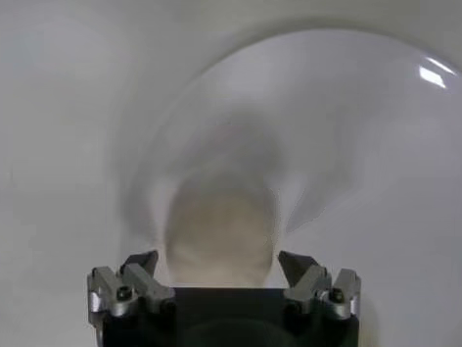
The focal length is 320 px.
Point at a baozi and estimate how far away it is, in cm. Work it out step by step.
Location: (218, 234)
Edge pixels: (165, 228), (278, 230)
Size in the image = √((278 - 165)² + (230 - 228)²) = 113 px
Real size ≈ 8.9 cm
Distance from the camera = focal length · real size / size in the image = 320 · 8.9 / 113 = 25.2 cm
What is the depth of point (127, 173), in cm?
25.5
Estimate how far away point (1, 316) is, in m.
0.254
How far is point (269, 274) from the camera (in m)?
0.252
